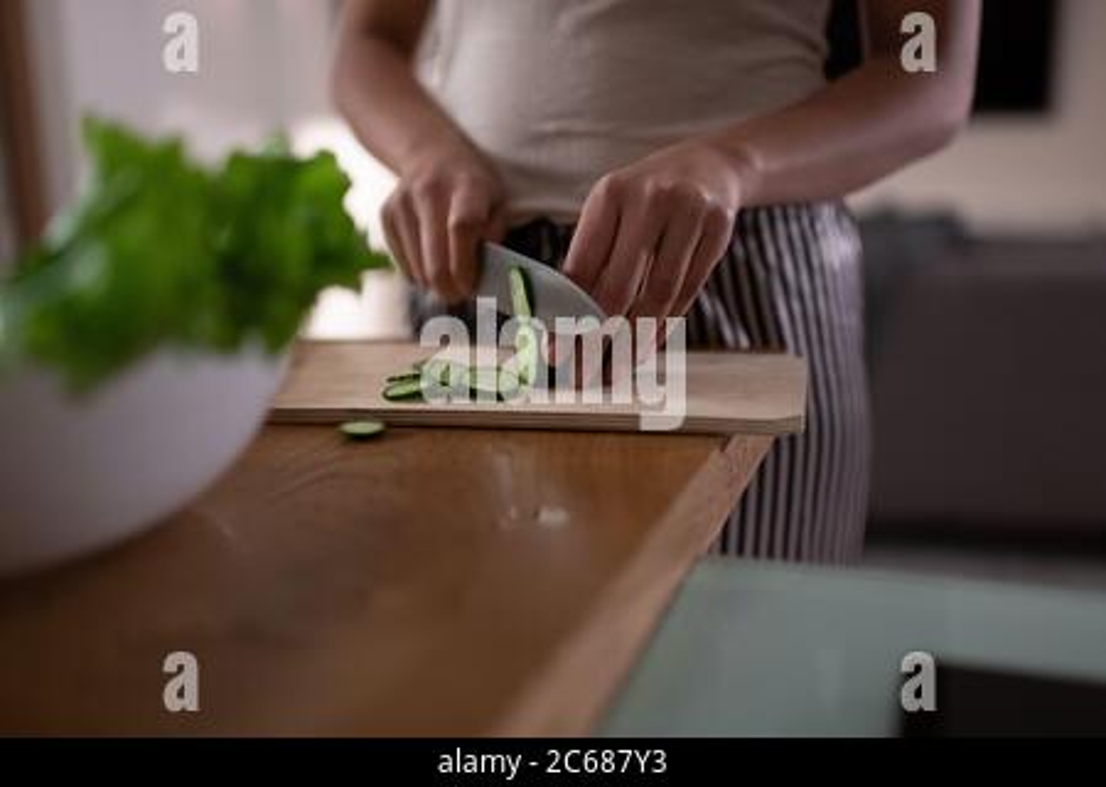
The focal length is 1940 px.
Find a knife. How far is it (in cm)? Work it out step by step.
Pixel: (539, 284)
Edge pixels: (480, 264), (605, 318)
Size in the image = √((605 - 480)² + (318 - 264)²) = 136 px
Real size ≈ 9.3 cm
Depth = focal length × real size / size in the image = 1940 × 9.3 / 136 = 132.7 cm
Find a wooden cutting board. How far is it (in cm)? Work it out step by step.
Pixel: (709, 397)
Edge pixels: (281, 392), (802, 402)
Size in the image = √((802 - 281)² + (402 - 392)²) = 521 px
Real size ≈ 36.4 cm
Depth = focal length × real size / size in the image = 1940 × 36.4 / 521 = 135.5 cm
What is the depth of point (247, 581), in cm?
104.1
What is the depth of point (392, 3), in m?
1.739
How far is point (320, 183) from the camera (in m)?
1.018
